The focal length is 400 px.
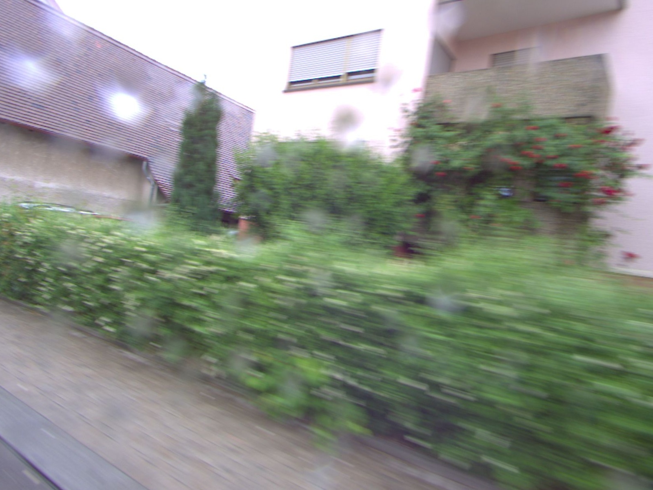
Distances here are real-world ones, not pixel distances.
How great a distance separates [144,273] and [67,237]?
1.61 metres

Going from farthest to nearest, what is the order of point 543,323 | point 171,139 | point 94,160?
1. point 171,139
2. point 94,160
3. point 543,323

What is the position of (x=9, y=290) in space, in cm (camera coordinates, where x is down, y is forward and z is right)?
(70, 657, -506)

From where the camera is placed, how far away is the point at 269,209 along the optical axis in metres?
7.51

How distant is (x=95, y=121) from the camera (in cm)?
1529

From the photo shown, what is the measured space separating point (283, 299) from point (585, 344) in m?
2.24

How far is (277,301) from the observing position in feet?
11.1

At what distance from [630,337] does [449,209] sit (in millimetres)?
6318

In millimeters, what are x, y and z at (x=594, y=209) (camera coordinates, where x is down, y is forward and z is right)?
(-751, 8809, 5952)

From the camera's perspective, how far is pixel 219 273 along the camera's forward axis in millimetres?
3791

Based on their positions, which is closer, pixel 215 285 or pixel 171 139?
pixel 215 285

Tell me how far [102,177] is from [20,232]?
10.7m

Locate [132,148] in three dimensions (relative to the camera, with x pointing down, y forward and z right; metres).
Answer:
(-3.58, 15.96, -7.52)

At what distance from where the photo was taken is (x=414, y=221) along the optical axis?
8265mm

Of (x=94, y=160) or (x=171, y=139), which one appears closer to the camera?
(x=94, y=160)

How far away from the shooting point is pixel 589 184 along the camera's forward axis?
7464 mm

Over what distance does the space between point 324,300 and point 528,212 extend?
6209 mm

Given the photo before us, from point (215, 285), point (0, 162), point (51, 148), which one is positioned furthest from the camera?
point (51, 148)

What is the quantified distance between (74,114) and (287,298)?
15229 mm

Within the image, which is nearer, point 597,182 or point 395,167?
point 395,167

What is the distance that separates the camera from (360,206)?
7.26 m

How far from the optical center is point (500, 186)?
824 cm

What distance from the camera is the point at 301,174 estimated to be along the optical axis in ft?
24.7
